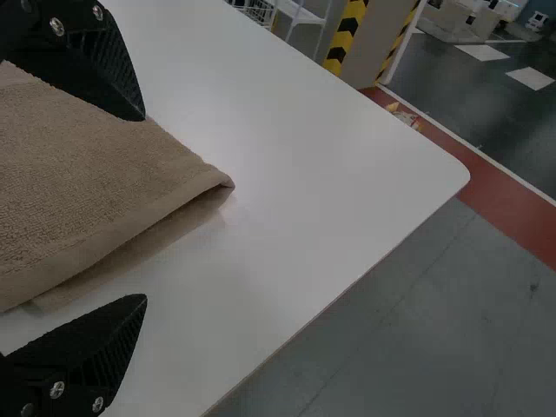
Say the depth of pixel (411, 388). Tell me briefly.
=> I'd estimate 112.4 cm.
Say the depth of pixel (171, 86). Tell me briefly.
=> I'd estimate 39.8 cm.
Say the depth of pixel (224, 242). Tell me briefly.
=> I'd estimate 26.2 cm.
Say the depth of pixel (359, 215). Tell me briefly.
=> I'd estimate 33.7 cm.
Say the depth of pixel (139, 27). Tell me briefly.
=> I'd estimate 48.4 cm.
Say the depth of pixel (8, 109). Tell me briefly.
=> I'd estimate 27.8 cm.
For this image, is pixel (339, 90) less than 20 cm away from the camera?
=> No
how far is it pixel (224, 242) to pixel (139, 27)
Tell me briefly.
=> About 39.4 cm.
